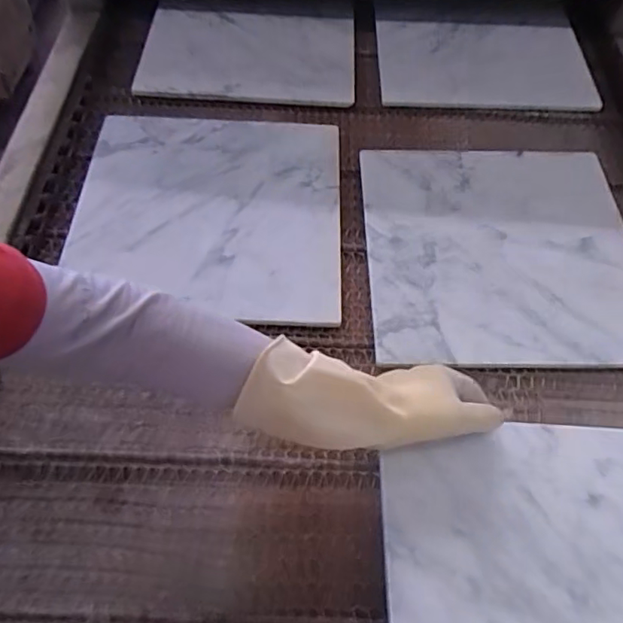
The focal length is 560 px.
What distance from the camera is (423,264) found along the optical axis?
2.017 ft

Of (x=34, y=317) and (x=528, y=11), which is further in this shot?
(x=528, y=11)

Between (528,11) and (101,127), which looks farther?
(528,11)

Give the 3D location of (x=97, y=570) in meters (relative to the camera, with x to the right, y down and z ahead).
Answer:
(-0.178, 0.215, 0.463)

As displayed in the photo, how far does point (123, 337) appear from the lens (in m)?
0.370

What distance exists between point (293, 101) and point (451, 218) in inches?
10.89

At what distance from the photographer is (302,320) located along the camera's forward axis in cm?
58.1

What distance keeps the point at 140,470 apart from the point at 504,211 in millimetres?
493

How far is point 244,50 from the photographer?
2.630 feet

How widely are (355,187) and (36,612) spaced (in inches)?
21.22

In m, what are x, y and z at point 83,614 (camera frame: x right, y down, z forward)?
(-0.180, 0.238, 0.439)

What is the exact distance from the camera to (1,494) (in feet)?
1.611

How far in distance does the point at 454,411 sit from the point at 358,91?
512 millimetres

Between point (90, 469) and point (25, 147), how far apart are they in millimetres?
435

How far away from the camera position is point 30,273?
0.319 metres

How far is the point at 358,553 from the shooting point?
0.471 meters

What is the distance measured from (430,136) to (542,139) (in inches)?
5.85

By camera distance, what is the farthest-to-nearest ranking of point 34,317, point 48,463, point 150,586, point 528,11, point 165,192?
1. point 528,11
2. point 165,192
3. point 48,463
4. point 150,586
5. point 34,317

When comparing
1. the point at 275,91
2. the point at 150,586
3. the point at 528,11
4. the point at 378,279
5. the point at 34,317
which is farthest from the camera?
the point at 528,11

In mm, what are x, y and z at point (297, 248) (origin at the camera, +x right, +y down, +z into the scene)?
(-15, -70, 620)

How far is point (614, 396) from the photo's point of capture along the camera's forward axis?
558 millimetres

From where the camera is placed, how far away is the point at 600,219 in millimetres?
657
